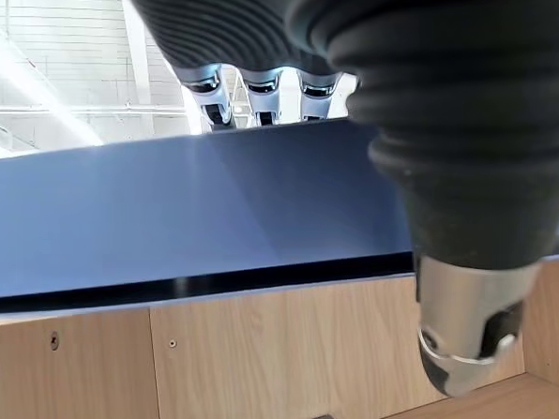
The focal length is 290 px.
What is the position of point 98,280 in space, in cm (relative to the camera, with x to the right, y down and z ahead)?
(-5.7, 2.3, 9.4)

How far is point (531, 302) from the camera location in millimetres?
593

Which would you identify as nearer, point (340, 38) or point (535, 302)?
point (340, 38)

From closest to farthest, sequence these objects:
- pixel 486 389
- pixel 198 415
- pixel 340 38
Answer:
1. pixel 340 38
2. pixel 198 415
3. pixel 486 389

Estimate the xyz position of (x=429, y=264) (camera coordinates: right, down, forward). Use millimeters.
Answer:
(40, 15, 77)

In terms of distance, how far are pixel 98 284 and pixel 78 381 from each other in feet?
0.561

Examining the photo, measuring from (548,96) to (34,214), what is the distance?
0.403 ft

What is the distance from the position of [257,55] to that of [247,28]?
0.011 m

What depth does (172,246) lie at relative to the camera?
0.316ft

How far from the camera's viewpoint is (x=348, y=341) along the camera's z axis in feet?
1.712

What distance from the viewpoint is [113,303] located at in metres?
0.101

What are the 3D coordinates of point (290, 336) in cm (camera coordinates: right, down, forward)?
(1.9, 22.4, 50.3)

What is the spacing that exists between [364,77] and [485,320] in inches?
2.64

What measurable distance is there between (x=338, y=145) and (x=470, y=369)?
75 millimetres

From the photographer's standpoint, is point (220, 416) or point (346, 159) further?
point (220, 416)

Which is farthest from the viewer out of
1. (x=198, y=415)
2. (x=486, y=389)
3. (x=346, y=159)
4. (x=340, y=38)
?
(x=486, y=389)

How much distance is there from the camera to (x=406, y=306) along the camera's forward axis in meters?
0.554

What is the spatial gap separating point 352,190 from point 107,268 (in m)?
0.081

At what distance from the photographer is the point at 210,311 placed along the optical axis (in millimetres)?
481

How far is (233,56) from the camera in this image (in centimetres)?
8.6

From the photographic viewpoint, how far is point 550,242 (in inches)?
2.48

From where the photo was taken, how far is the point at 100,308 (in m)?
0.102

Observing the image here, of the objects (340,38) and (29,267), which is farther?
(29,267)
